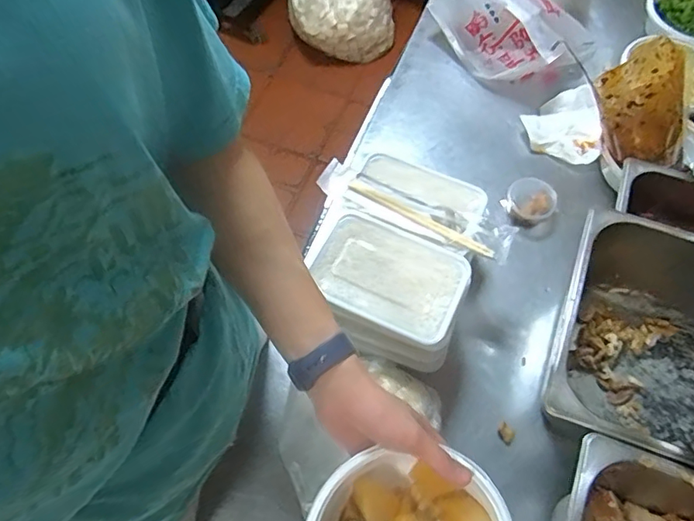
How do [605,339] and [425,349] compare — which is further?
[605,339]

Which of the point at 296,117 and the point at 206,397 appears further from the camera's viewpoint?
the point at 296,117

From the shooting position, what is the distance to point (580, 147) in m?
0.835

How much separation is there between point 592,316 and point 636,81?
362 mm

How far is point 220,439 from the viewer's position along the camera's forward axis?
482 mm

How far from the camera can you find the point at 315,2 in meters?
1.926

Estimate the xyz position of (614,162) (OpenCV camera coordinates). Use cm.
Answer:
(39.2, -14.3, 74.3)

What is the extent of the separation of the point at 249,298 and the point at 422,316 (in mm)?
195

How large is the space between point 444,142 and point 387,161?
201 millimetres

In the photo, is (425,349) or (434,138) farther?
(434,138)

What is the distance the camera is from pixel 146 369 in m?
0.345

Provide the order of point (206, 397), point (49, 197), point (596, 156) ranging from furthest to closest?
point (596, 156) > point (206, 397) > point (49, 197)

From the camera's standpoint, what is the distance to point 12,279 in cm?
24.8

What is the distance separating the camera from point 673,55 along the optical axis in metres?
0.713

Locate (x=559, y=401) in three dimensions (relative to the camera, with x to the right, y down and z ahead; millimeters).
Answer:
(211, 139, 502)

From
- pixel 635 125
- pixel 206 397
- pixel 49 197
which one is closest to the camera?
pixel 49 197

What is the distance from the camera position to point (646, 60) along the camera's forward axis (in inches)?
29.61

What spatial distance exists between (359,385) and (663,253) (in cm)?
48.3

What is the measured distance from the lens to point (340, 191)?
65.0cm

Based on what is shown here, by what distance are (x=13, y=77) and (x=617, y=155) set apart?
2.439 feet

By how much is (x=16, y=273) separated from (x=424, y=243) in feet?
1.402

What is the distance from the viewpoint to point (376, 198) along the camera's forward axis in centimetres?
64.8

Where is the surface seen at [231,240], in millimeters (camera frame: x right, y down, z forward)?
(-93, -16, 442)
